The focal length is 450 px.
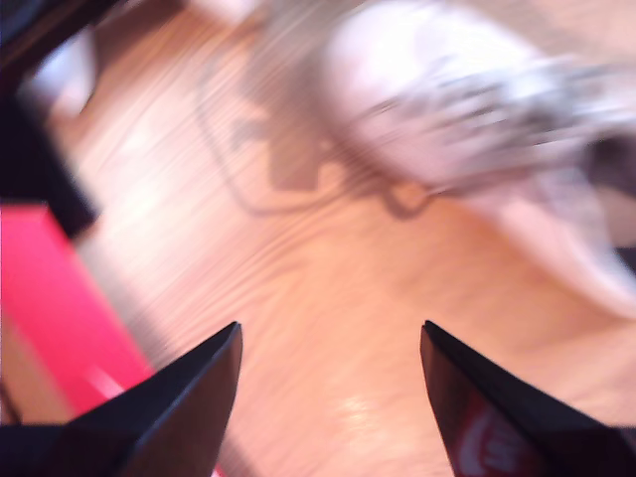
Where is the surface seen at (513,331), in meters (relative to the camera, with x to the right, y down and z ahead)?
(0.127, 0.062, 0.304)

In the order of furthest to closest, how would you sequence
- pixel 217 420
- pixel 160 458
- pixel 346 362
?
pixel 346 362
pixel 217 420
pixel 160 458

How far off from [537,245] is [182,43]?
285 millimetres

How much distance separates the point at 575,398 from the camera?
0.299m

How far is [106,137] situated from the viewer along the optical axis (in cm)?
33.6

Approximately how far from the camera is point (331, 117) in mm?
317

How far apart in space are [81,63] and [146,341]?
0.203 m

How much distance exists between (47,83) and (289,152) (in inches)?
6.54

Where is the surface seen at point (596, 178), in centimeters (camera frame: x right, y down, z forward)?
(17.3, -3.8, 28.9)

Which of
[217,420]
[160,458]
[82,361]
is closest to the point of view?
[160,458]

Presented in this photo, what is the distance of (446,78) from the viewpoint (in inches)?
9.67

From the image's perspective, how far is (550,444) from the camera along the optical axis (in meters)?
0.071

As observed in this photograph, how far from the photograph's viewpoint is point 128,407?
3.32 inches

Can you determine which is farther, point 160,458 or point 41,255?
point 41,255

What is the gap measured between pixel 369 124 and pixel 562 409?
0.678 ft

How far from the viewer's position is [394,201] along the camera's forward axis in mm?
313

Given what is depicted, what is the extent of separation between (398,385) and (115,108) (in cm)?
28.5

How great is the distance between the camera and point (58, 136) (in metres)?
0.340

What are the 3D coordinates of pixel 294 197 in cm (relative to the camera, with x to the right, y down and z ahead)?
(-2.1, -2.9, 32.1)

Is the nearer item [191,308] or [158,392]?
[158,392]

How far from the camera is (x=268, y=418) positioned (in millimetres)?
321

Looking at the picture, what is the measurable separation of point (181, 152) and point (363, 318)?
177 mm

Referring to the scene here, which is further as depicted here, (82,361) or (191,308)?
(191,308)
